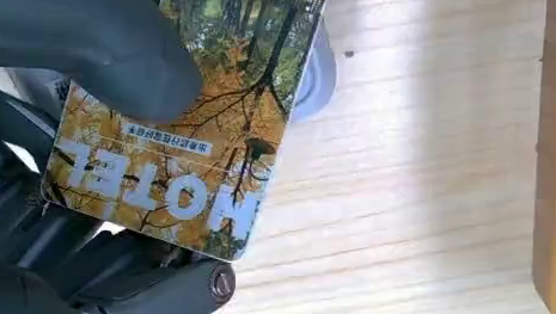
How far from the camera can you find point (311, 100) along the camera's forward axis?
0.531ft

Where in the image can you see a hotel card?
(208,68)

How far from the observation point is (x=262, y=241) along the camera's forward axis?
8.06 inches

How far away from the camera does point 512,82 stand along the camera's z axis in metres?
0.183

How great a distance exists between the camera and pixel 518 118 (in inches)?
7.43
